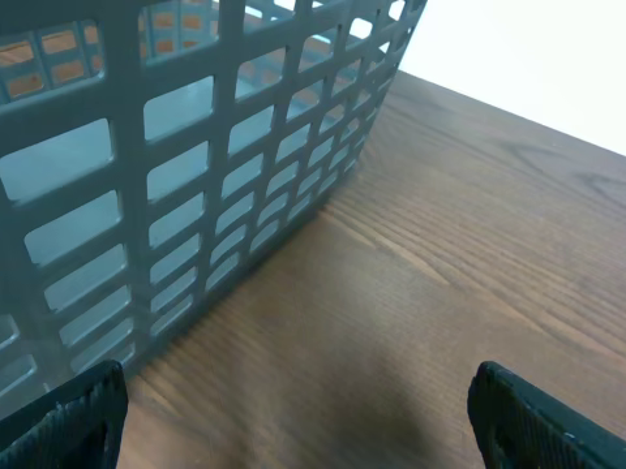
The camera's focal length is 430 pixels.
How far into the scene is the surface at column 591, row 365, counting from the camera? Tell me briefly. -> Approximately 29.0 centimeters.
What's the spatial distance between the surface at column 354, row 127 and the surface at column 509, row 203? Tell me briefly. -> Roughly 21.2 centimeters.
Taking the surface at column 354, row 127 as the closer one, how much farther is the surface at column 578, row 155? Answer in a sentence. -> That's about 22.8 centimeters.
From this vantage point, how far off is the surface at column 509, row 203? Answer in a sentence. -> It's about 40.7 centimeters away.
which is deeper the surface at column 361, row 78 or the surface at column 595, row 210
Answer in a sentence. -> It's the surface at column 595, row 210.
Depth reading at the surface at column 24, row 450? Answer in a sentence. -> The depth is 6.3 centimeters.
